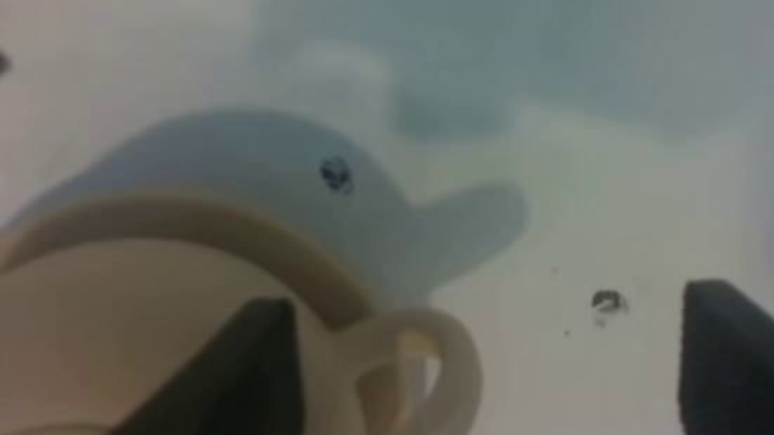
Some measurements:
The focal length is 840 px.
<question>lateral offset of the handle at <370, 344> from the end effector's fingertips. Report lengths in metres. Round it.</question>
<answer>Around 0.02 metres to the left.</answer>
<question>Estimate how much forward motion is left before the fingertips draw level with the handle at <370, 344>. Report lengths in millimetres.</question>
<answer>That'd be 47 millimetres.</answer>
